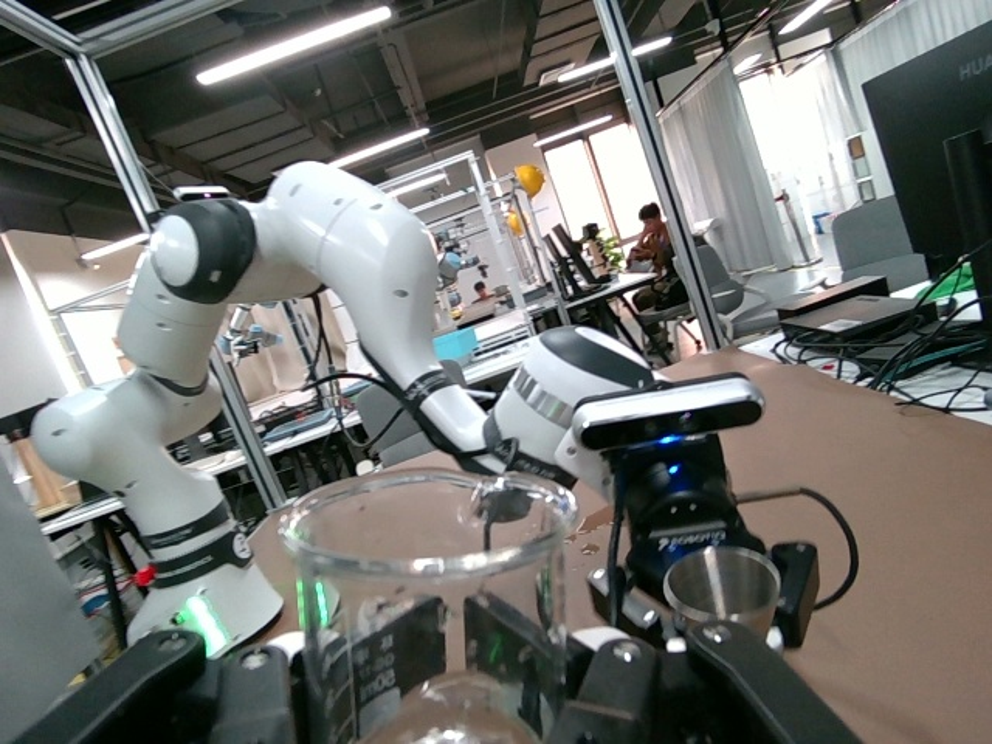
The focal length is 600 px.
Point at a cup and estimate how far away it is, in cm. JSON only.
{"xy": [431, 569], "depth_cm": 9.3}
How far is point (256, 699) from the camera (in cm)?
10.0
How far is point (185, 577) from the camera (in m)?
0.789
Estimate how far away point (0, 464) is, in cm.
150.3
